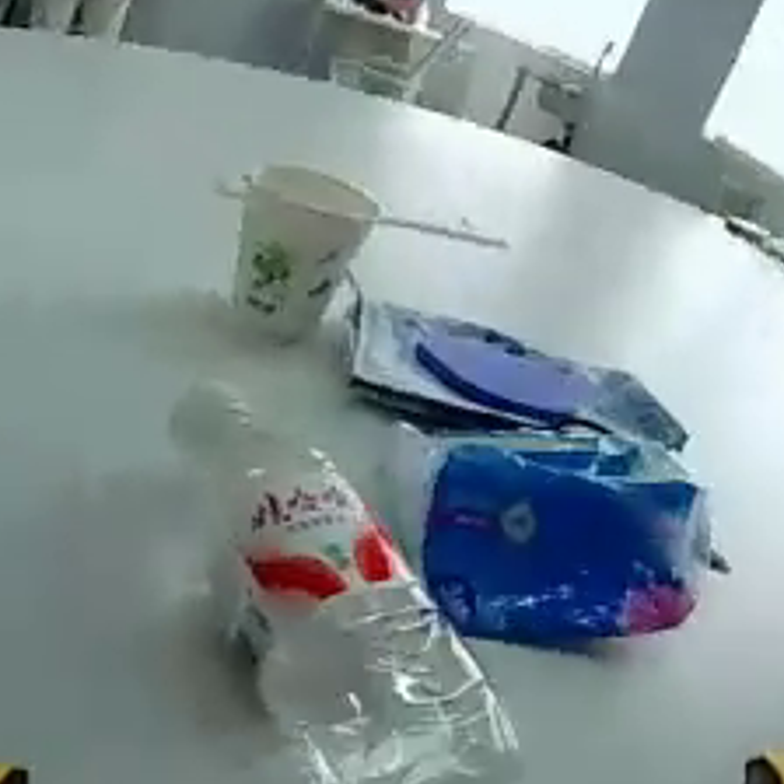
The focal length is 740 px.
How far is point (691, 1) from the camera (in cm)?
256.7
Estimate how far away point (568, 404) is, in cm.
43.6
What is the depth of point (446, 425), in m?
0.40
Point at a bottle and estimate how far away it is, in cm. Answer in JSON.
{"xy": [390, 715], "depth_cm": 19.5}
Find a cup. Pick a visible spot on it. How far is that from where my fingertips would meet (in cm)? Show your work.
Where the fingertips would meet: pixel (372, 733), depth ≈ 12.4 cm
Cup: pixel (306, 225), depth ≈ 36.1 cm
Ahead = object depth - fingertip depth = 36.1 - 12.4 = 23.7 cm
Right of the fingertips ≈ -3.8 cm
Down from the fingertips ≈ -16.3 cm
Total distance = √(ahead² + right² + down²) = √(23.7² + (-3.8)² + (-16.3)²) = 29.0 cm
